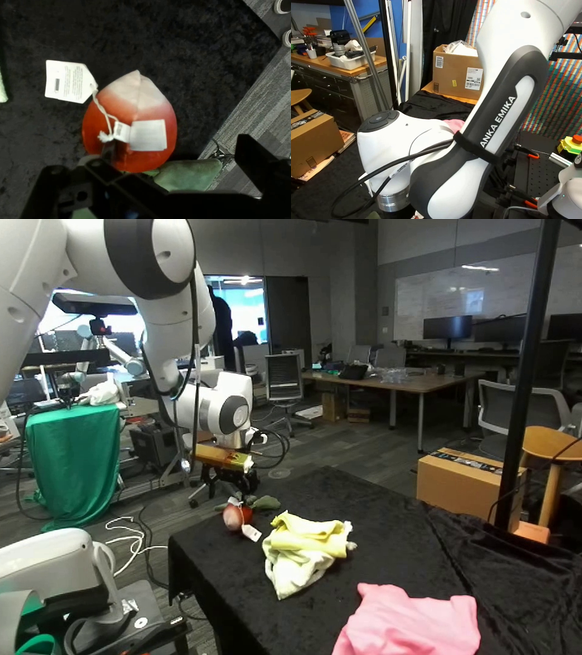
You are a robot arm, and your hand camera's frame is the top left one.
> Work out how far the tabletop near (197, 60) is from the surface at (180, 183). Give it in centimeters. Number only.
13.0
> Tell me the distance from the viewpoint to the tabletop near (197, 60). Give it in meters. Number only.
0.226
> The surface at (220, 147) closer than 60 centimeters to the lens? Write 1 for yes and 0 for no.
0
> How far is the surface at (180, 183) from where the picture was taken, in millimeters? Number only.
240
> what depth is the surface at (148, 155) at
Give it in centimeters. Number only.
15.4
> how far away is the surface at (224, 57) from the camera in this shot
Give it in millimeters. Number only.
231
